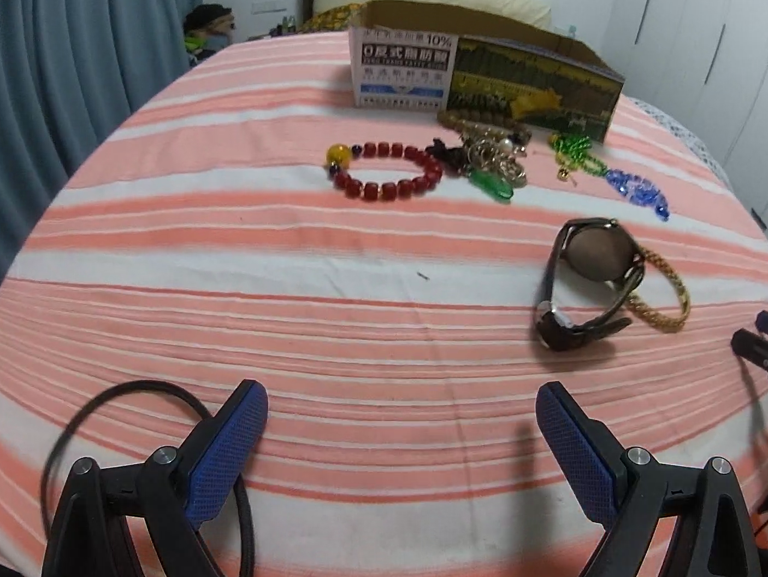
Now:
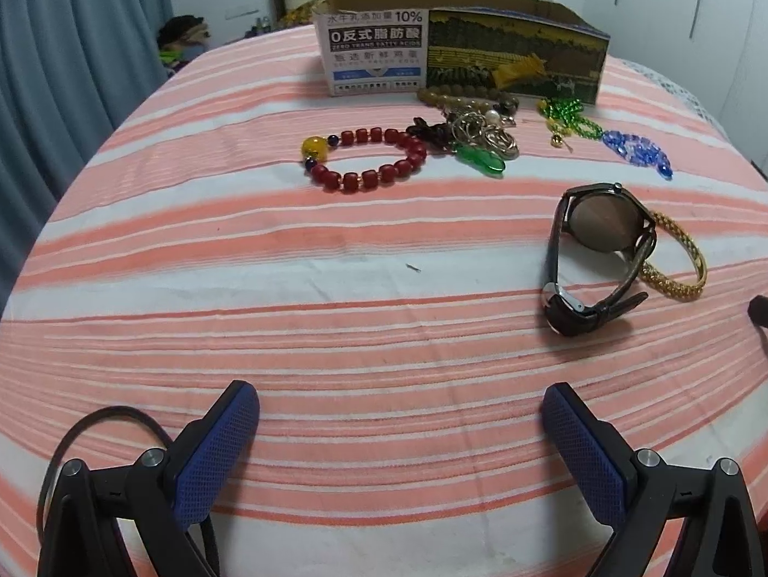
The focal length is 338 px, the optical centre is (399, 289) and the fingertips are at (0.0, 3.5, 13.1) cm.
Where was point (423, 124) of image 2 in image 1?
[441, 146]
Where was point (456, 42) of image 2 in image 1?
[479, 70]
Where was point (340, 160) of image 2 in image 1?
[361, 170]
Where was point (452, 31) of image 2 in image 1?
[477, 59]
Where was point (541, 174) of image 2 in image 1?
[545, 204]
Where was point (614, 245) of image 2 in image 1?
[605, 275]
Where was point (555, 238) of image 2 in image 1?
[553, 263]
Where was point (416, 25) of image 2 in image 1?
[445, 50]
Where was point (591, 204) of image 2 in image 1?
[588, 235]
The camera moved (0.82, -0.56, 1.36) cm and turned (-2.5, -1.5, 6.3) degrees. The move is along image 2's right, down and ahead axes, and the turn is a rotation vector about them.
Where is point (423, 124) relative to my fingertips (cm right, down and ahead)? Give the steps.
Same point in image 1: (441, 146)
Lens distortion: small
Without the rotation = (441, 146) rotated by (2.5, 1.5, -6.3) degrees = (434, 123)
Parallax in x = 434 - 423 = 11 px
Pixels from centre = 434 - 399 = 35 px
Depth = (focal length * move right - pixels from centre * move ahead) / parallax = (338 * 0.82 - 35 * 1.36) / 11 = (277.16 - 47.6) / 11 = 229.56 / 11 = 20.9 cm
Right of the camera: about 1.6 cm
Down from the camera: about -11.1 cm
Offset = (right, down, depth) - fingertips = (1.6, -11.1, 20.9) - (0.0, 3.5, 13.1) = (1.6, -14.6, 7.8) cm
If I closed now, would that point be between the fingertips? no
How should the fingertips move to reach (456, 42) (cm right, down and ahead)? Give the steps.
Same point in image 1: (479, 70)
Lens distortion: too large to triangulate
Depth by eye: about 22.8 cm
Right of the camera: about 4.8 cm
Down from the camera: about -20.9 cm
Offset = (right, down, depth) - fingertips = (4.8, -20.9, 22.8) - (0.0, 3.5, 13.1) = (4.8, -24.4, 9.7) cm
If I closed now, would that point be between the fingertips? no
